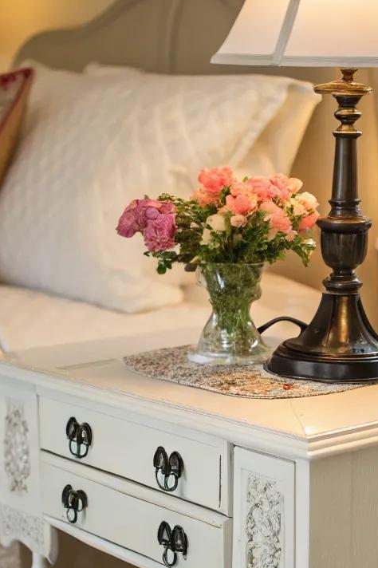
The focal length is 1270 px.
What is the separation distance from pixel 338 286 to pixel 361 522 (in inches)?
13.6

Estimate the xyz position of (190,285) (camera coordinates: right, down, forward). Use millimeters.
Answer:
(3, 3, 2508)

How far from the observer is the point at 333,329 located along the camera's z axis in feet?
5.53

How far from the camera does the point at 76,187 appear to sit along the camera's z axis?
244 centimetres

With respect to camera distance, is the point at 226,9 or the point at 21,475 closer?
the point at 21,475

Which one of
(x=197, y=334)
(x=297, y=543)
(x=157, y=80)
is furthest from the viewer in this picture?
(x=157, y=80)

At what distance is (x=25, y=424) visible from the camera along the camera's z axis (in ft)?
6.16

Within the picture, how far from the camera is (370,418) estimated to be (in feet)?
4.83

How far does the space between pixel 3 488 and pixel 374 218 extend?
0.90 meters

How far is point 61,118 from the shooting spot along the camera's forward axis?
2611 millimetres

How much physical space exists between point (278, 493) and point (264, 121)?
106cm

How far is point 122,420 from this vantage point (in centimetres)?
168

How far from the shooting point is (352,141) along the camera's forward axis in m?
1.66

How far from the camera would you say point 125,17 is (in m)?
3.09

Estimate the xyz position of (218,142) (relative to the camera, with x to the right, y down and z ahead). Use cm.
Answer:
(6, -26, 236)

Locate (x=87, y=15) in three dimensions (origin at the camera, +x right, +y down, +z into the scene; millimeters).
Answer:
(-265, -700, 3413)

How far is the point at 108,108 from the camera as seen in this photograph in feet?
8.34

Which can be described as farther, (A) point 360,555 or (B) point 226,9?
(B) point 226,9

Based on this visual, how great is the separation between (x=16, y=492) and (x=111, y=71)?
1.25m

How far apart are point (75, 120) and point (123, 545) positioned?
1.11 m

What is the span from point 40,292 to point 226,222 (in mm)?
895

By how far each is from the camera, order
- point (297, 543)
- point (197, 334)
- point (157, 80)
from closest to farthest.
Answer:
point (297, 543)
point (197, 334)
point (157, 80)

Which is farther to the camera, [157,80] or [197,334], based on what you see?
[157,80]
